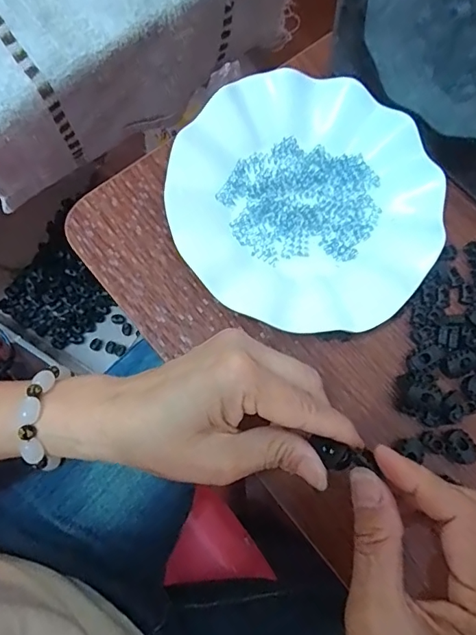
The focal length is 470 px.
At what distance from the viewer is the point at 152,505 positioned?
1.353 ft

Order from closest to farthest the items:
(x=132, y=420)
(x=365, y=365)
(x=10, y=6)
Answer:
(x=132, y=420)
(x=365, y=365)
(x=10, y=6)

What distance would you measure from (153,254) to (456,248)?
21.5 cm

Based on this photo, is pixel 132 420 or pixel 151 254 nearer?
pixel 132 420

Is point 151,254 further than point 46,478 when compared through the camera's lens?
No

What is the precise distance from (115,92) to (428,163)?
0.954 ft

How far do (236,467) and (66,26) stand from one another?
376 mm

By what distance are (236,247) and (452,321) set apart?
0.505 ft

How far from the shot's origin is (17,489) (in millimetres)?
382

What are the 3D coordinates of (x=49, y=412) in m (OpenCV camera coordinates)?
(-0.097, 0.049, 0.240)

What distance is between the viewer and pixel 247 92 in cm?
32.8

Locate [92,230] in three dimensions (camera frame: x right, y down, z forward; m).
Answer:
(-0.101, -0.060, 0.323)

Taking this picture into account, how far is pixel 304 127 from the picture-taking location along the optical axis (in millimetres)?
337

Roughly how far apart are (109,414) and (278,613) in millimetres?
293

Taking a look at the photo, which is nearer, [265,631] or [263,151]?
[263,151]

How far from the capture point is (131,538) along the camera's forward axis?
1.315 feet

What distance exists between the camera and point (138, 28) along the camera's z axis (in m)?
0.392

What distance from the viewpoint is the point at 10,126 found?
14.83 inches

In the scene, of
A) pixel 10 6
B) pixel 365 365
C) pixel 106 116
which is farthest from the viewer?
pixel 106 116

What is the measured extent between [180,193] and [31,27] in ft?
0.696

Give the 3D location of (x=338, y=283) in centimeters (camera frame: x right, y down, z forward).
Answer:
(6.8, -2.3, 31.4)

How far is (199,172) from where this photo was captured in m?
0.316

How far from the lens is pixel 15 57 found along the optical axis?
0.371m
